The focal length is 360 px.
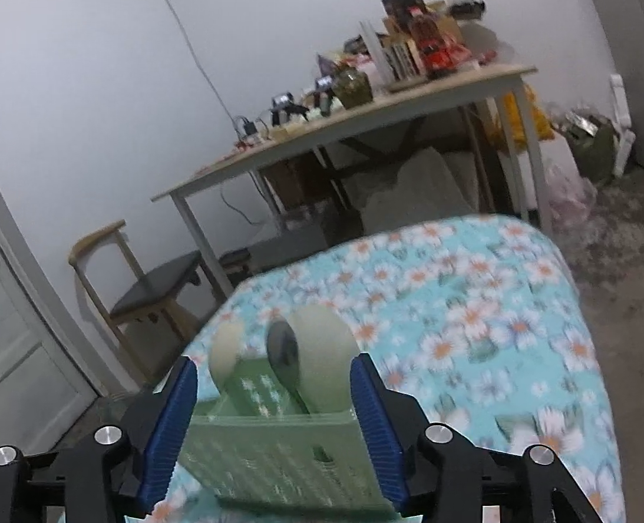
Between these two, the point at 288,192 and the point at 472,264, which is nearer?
the point at 472,264

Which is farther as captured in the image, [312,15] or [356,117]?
[312,15]

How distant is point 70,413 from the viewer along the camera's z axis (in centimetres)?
130.9

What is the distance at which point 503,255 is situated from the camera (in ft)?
1.541

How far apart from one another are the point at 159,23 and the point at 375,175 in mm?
1820

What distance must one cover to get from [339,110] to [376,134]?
1.839ft

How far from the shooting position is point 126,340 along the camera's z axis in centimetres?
128.6

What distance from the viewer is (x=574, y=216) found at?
1216 mm

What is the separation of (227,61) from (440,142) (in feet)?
4.913

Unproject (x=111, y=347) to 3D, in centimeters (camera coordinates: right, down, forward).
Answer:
(-91.3, 37.3, 135.8)

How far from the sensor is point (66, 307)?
1.205 meters

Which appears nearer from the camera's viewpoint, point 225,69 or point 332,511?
point 332,511

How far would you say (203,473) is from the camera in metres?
0.254

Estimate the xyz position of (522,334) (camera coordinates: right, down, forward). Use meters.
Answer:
(0.210, 0.072, 0.330)

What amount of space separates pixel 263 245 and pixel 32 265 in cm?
98.0

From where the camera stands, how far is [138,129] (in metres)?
1.663

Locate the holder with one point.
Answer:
[283,454]

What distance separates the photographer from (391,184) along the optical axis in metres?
1.398
